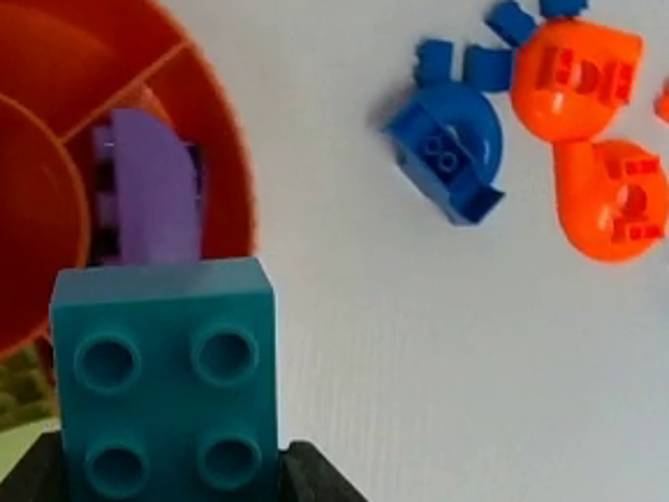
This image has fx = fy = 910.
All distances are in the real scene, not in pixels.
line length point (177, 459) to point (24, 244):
4.2 inches
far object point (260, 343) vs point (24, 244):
Point (24, 244)
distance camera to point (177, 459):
5.0 inches
